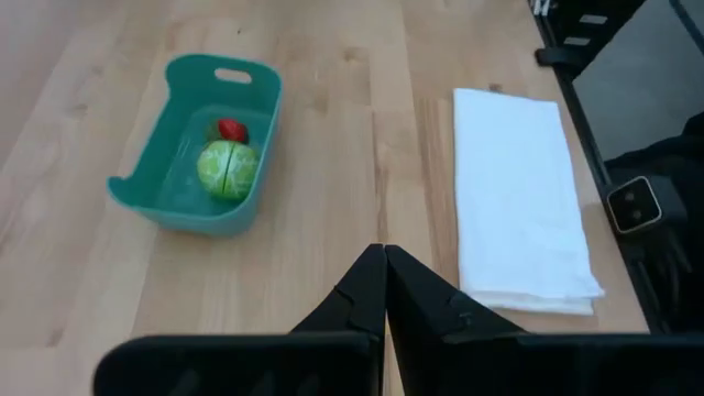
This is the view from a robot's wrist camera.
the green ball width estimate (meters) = 0.05
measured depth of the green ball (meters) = 0.28
